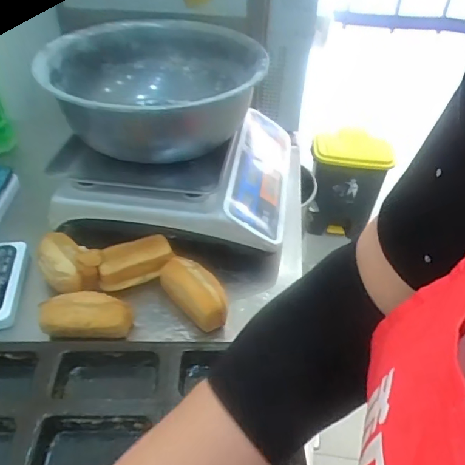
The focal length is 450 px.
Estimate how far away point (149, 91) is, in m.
0.603
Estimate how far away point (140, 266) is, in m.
0.581
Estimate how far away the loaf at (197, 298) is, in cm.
56.3
